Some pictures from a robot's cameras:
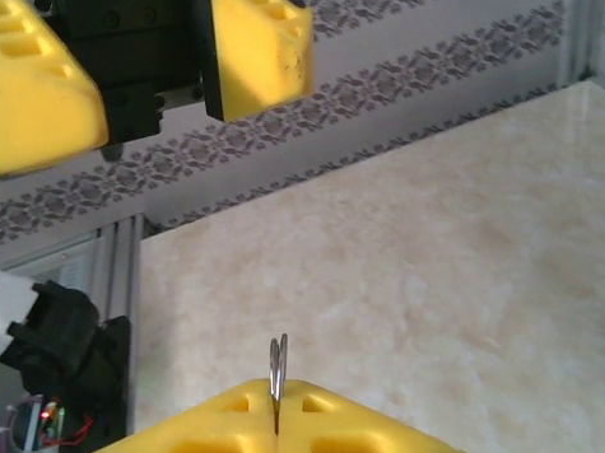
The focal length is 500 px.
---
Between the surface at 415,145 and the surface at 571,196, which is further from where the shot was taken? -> surface at 415,145
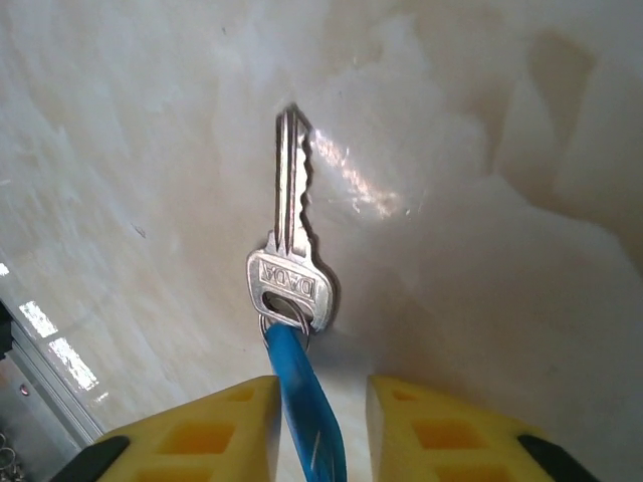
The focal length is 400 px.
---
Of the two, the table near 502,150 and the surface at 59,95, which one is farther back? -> surface at 59,95
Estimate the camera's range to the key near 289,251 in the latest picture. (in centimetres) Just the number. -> 9.5
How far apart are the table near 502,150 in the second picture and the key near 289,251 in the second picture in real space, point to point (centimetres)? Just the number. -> 5.2
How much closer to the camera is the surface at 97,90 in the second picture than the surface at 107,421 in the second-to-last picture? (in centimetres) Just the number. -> 39.9
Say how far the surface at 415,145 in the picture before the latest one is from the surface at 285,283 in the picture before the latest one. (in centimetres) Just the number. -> 29.7
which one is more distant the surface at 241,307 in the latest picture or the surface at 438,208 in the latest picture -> surface at 241,307 in the latest picture
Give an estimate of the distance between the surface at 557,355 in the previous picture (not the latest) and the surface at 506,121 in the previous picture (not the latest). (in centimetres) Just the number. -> 38.3
